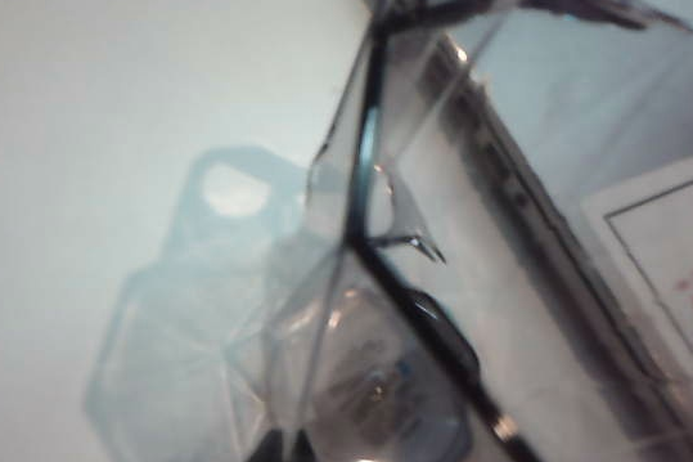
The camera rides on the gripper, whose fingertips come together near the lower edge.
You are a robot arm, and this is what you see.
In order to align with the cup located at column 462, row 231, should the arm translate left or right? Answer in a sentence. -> The side of the gripper that the cup located at column 462, row 231 is on is the right.
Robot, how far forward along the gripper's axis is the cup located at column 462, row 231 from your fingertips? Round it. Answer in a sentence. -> Looking down the gripper's axis, the fingertips are behind the cup located at column 462, row 231 by 10 cm.
